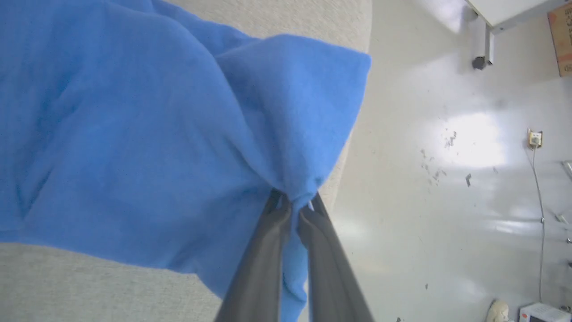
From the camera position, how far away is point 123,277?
0.523 ft

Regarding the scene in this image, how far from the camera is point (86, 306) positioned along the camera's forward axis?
0.15 metres

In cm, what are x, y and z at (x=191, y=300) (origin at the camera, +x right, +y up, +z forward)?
(-7.9, -11.7, 18.1)

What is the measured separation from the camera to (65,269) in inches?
5.68

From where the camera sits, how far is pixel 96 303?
0.502 feet

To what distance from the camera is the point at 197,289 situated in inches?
7.20

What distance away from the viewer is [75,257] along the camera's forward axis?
0.477 feet

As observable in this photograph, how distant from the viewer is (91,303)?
0.15 metres

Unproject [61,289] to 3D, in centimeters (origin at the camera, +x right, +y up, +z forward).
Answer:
(-15.7, -9.0, 14.4)

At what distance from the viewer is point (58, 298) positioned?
144mm

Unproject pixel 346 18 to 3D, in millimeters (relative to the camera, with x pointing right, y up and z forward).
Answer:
(70, 163, 252)

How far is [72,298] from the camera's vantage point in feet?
0.48
